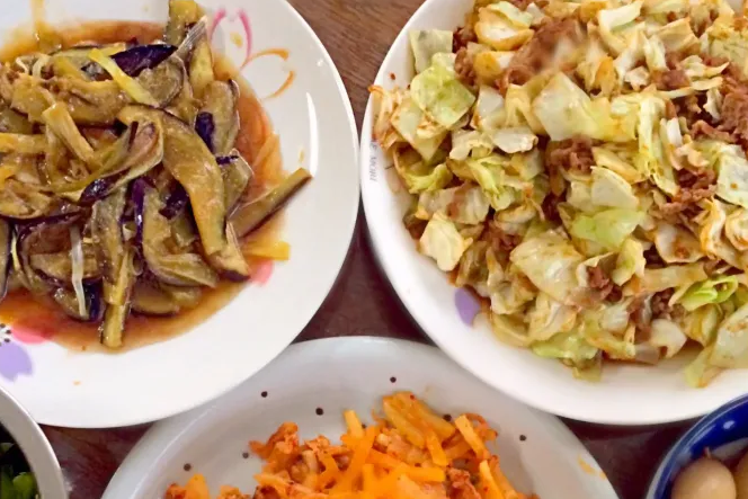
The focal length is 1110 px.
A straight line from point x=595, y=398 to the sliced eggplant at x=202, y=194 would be 19.9 centimetres long.
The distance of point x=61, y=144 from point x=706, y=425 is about 31.4 centimetres.
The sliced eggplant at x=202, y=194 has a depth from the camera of 50.0 centimetres.
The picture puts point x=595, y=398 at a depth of 49.8 centimetres.
